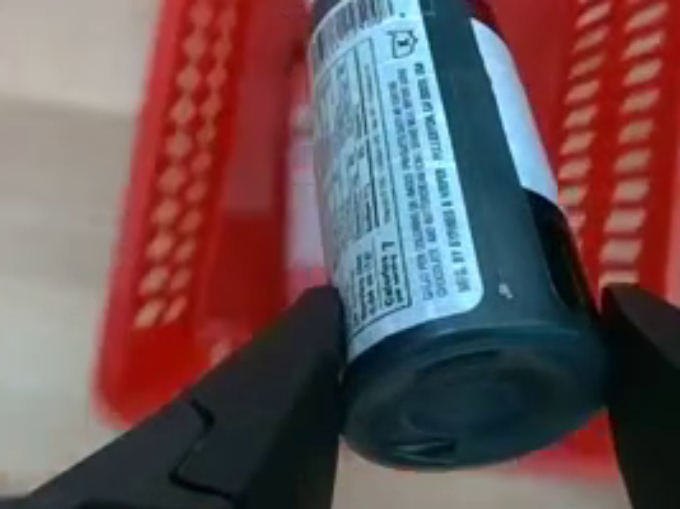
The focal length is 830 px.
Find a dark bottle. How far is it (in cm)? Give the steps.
Location: (421, 176)
Endpoints: (315, 186), (548, 158)
Apparent size = √((548 − 315)² + (186 − 158)²) = 235 px
True size ≈ 3.4 cm
Depth = focal length × true size ÷ apparent size = 830 × 3.4 ÷ 235 = 12.0 cm
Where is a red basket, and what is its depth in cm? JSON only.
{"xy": [238, 120], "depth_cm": 21.3}
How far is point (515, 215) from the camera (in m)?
0.107
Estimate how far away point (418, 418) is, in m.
0.104
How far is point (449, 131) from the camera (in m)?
0.115
